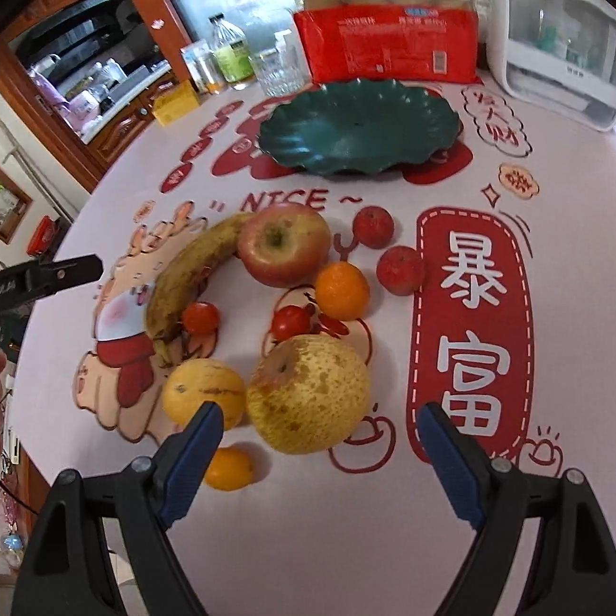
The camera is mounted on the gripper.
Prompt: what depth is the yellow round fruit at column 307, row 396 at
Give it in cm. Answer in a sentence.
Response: The yellow round fruit at column 307, row 396 sits 13.1 cm from the camera.

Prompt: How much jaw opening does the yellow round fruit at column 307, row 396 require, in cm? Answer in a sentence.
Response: A grasp on the yellow round fruit at column 307, row 396 requires a jaw opening of about 6.5 cm.

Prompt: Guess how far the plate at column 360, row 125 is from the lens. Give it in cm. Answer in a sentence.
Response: From the viewpoint of this photo, the plate at column 360, row 125 is 27.7 cm away.

